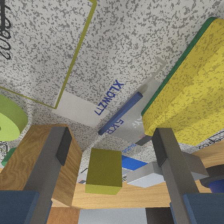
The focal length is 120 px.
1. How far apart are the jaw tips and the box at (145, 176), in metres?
The gap is 0.167 m.
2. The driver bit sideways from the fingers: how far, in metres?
0.010 m to the right, more or less.
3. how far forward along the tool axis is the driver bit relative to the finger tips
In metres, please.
The driver bit: 0.025 m.
